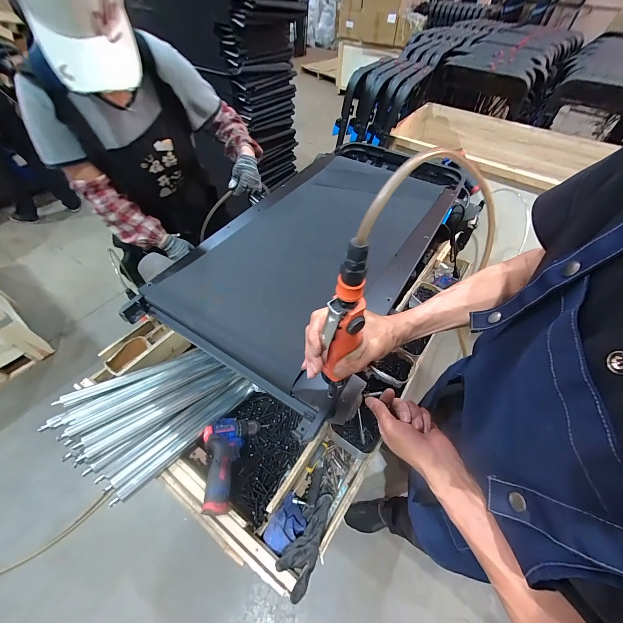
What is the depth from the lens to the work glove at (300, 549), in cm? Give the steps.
Edge pixels: (328, 494), (290, 602)
True span across the view ≈ 25.1 cm
Span in the image = sqrt((328 - 290)^2 + (602 - 494)^2) = 114 px
Focal length ≈ 280 px
Distance = focal length * true span / span in the image = 280 * 25.1 / 114 = 61.6 cm
